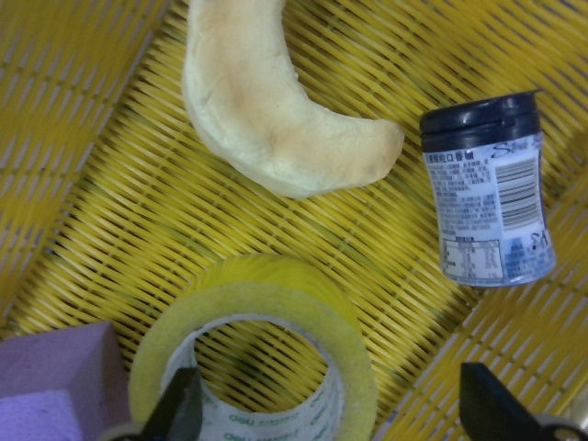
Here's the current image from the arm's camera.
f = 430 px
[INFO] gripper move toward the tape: 0.7 inches left / 1.0 inches up / 0.9 inches forward
